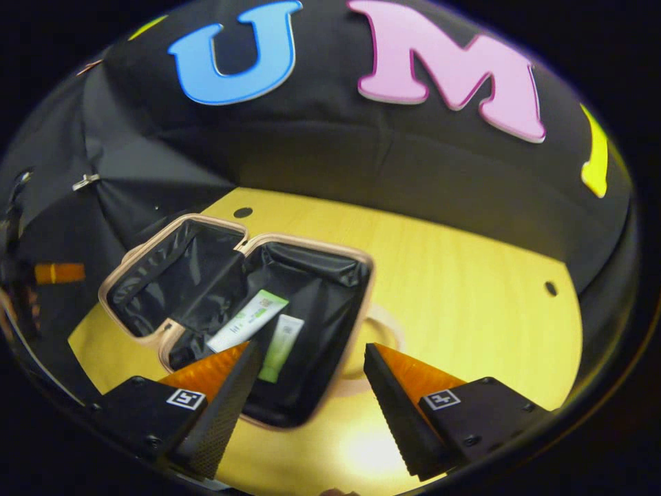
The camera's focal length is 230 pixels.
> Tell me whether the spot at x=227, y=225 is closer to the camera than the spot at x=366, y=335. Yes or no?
No
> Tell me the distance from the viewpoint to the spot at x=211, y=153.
0.470 meters
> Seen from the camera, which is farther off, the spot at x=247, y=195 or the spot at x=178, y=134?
The spot at x=247, y=195
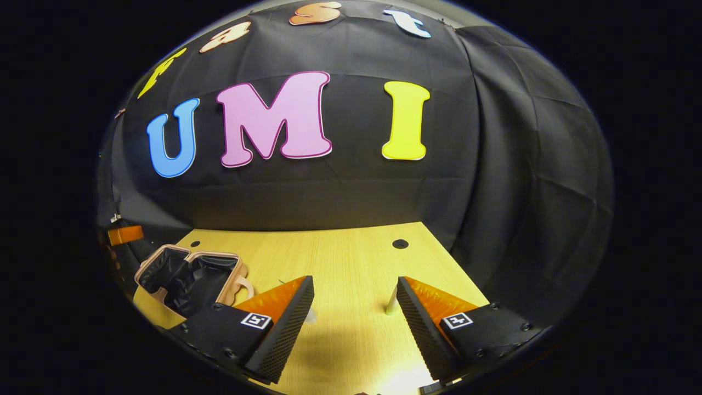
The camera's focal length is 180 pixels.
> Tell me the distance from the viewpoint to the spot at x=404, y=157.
0.538 meters
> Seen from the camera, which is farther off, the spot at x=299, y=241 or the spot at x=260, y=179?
The spot at x=299, y=241
